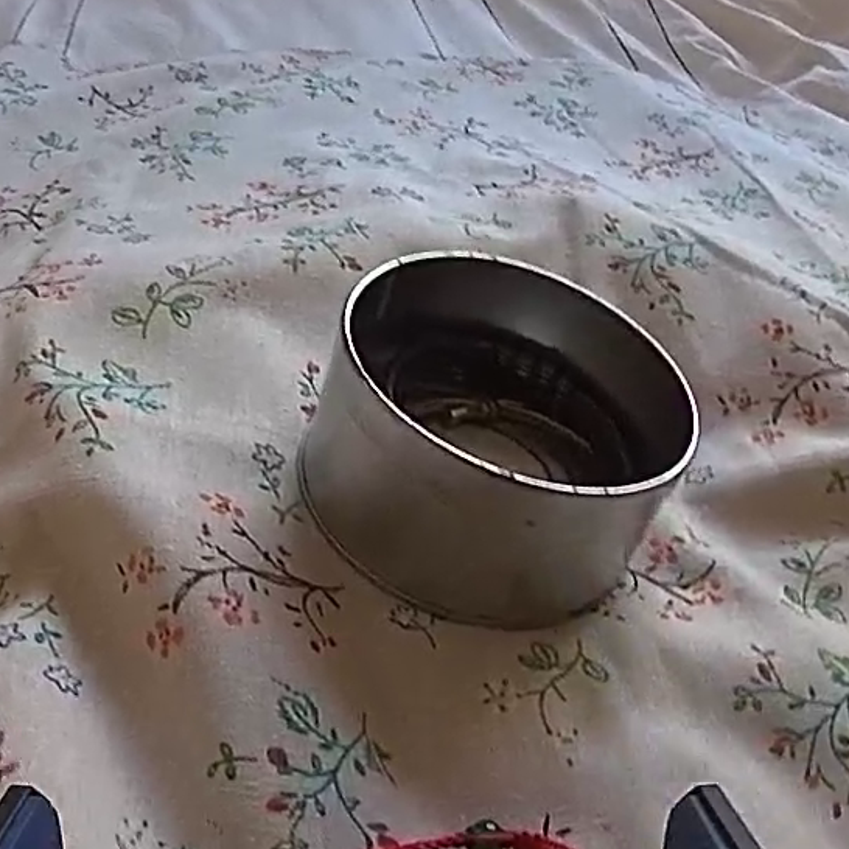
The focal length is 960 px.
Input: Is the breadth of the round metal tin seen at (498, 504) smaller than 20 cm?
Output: yes
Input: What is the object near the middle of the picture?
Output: It is an open, round, silver-coloured metal tin.
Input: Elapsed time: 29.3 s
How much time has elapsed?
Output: The elapsed time is 29.3 seconds.
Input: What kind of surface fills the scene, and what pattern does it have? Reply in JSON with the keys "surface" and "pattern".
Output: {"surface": "cloth", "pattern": "floral"}
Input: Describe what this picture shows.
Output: An open, round metal tin sits tilted on a rumpled pale cloth printed with flowers and leaves, with two dark gripper tips at the bottom corners.
